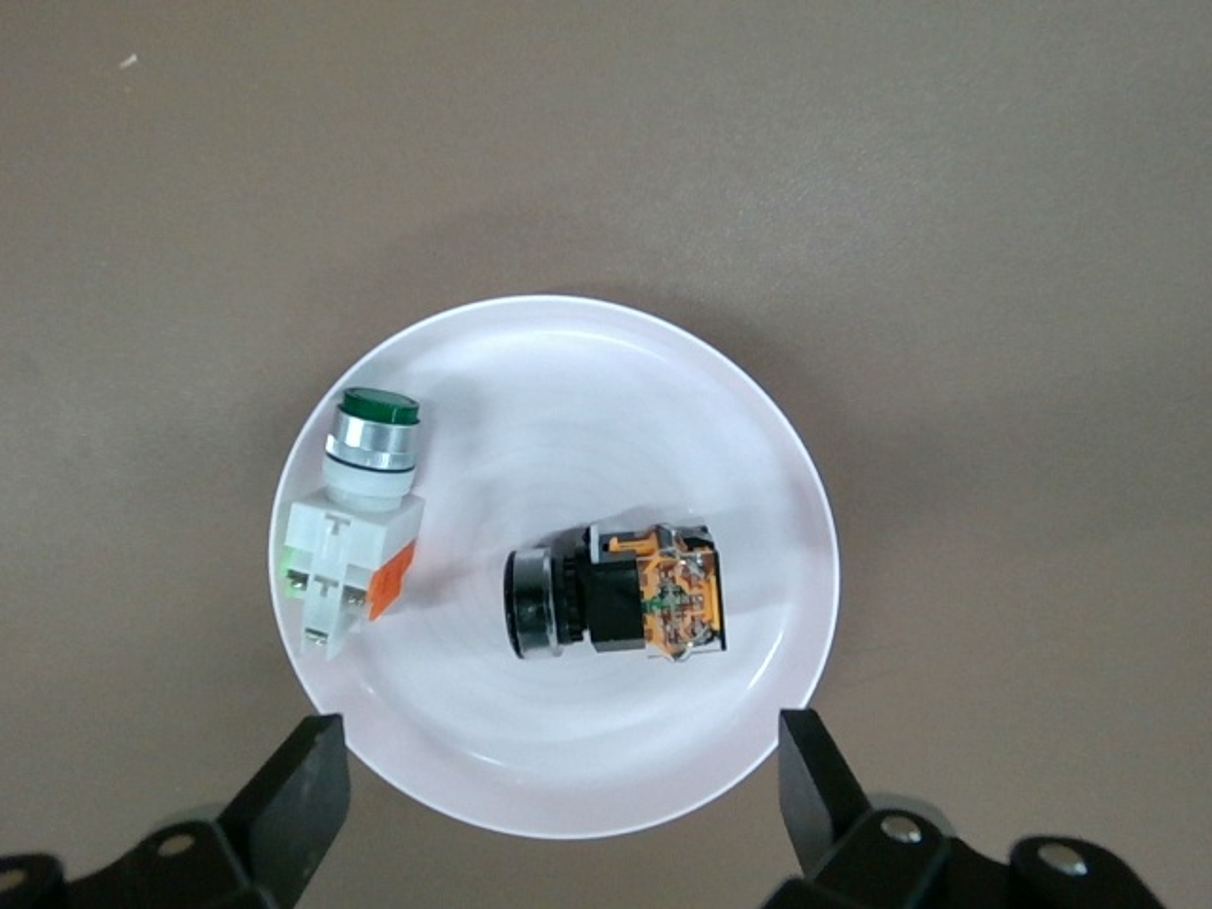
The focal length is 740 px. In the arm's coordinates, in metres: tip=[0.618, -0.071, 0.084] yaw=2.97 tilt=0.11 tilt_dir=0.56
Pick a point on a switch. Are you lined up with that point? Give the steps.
Switch: at (616, 597)
Where the gripper would land: (589, 614)
Offset right in the image ≈ 0.008 m
Offset up in the image ≈ 0.005 m
Image right, in the arm's axes = (cos(yaw), sin(yaw)) = (cos(2.97), sin(2.97)) = (-0.985, 0.171)
Image up, in the arm's axes = (-sin(yaw), cos(yaw)) = (-0.171, -0.985)
Move = offset right × image right + offset up × image up = 0.008 × (-0.985, 0.171) + 0.005 × (-0.171, -0.985) = (-0.009, -0.004) m
Goal = tip + move = (0.618, -0.071) + (-0.009, -0.004) = (0.609, -0.075) m
Distance to move = √((-0.009)² + (-0.004)²) = 0.010 m
Lined up (within 0.02 m)? 0.010 < 0.02, so yes
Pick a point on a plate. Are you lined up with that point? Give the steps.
Plate: at (570, 381)
Where the gripper would land: (589, 614)
Offset right in the image ≈ -0.007 m
Offset up in the image ≈ 0.069 m
Image right, in the arm's axes = (cos(yaw), sin(yaw)) = (cos(2.97), sin(2.97)) = (-0.985, 0.171)
Image up, in the arm's axes = (-sin(yaw), cos(yaw)) = (-0.171, -0.985)
Move = offset right × image right + offset up × image up = -0.007 × (-0.985, 0.171) + 0.069 × (-0.171, -0.985) = (-0.005, -0.069) m
Goal = tip + move = (0.618, -0.071) + (-0.005, -0.069) = (0.613, -0.140) m
Distance to move = √((-0.005)² + (-0.069)²) = 0.069 m
Lined up (within 0.02 m)? 0.069 ≥ 0.02, so no
